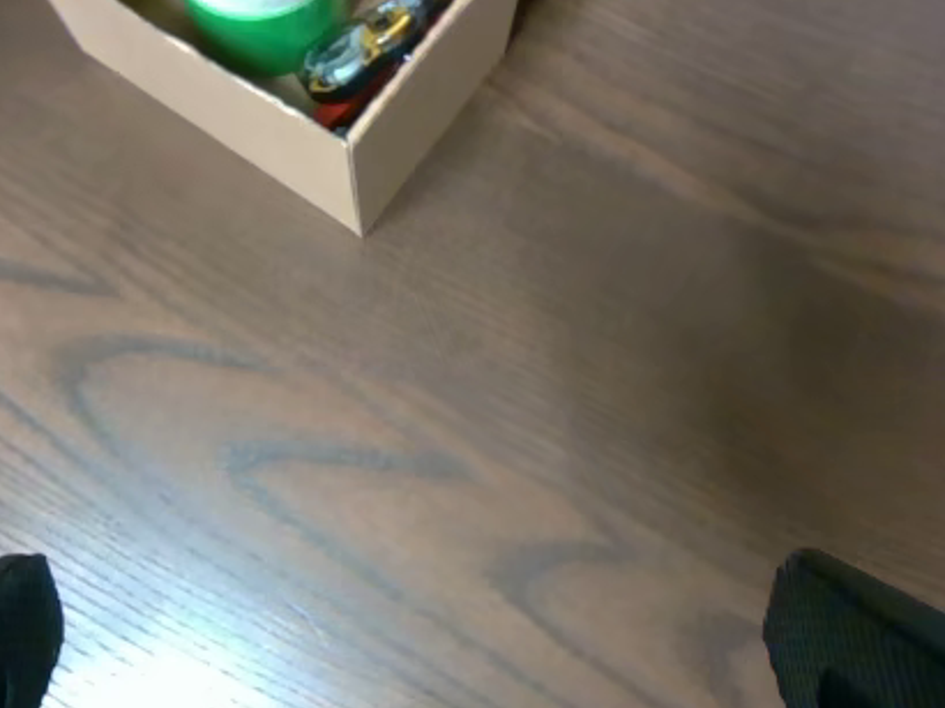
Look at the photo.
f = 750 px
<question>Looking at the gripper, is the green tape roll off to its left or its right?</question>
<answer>left</answer>
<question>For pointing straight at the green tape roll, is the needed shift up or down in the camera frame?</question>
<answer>up</answer>
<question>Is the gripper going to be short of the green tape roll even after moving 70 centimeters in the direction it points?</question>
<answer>no</answer>
